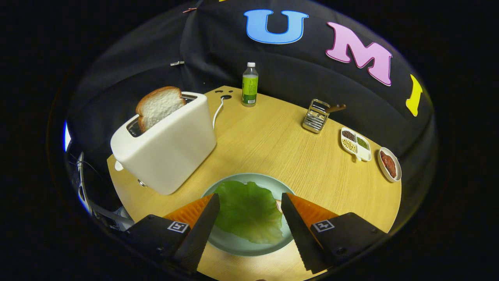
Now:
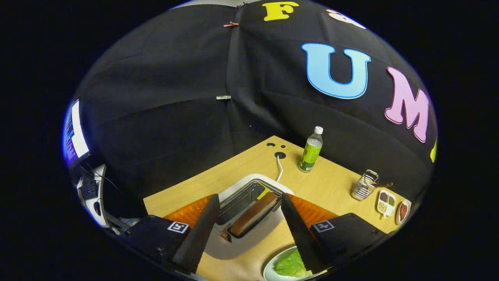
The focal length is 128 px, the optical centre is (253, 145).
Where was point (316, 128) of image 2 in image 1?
[249, 63]
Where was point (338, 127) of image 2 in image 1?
[280, 68]
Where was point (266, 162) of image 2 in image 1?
[211, 103]
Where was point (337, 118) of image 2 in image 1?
[278, 61]
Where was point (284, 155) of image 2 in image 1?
[229, 96]
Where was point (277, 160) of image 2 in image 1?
[221, 100]
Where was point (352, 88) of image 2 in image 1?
[288, 36]
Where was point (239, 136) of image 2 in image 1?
hidden
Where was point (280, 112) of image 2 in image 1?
[227, 65]
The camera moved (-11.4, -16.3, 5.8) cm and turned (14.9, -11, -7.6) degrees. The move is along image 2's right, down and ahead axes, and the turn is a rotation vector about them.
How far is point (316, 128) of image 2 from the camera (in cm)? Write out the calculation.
In image 1: (249, 63)
Lens distortion: too large to triangulate
Depth by eye ≈ 39.6 cm
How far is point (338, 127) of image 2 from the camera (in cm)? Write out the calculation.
In image 1: (280, 68)
Lens distortion: too large to triangulate
Depth by eye ≈ 49.8 cm
